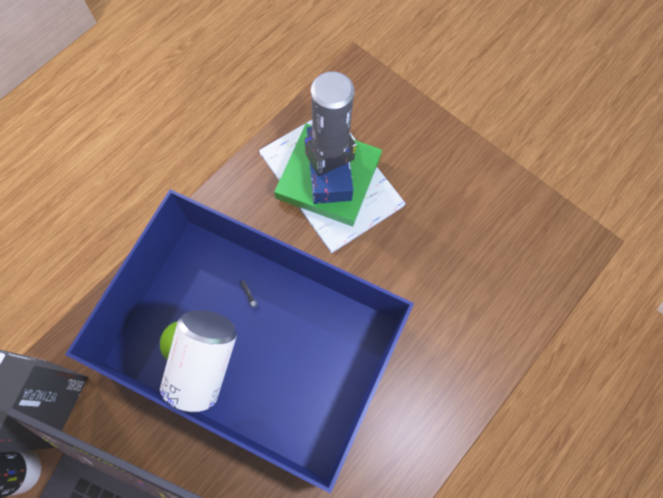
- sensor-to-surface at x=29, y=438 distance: 27.4 inches.
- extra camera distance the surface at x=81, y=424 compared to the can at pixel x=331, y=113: 4.5 inches.
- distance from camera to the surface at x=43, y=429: 22.8 inches.
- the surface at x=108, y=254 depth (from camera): 67.6 inches.
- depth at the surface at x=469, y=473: 60.5 inches.
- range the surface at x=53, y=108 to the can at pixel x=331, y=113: 62.3 inches.
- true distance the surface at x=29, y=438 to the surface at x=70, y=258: 44.3 inches.
